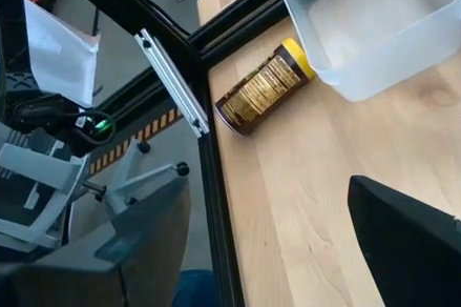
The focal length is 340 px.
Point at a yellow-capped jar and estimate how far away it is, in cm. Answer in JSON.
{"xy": [263, 87], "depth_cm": 35.0}
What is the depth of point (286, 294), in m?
0.287
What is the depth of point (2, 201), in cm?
120.4
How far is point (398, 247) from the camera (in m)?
0.080
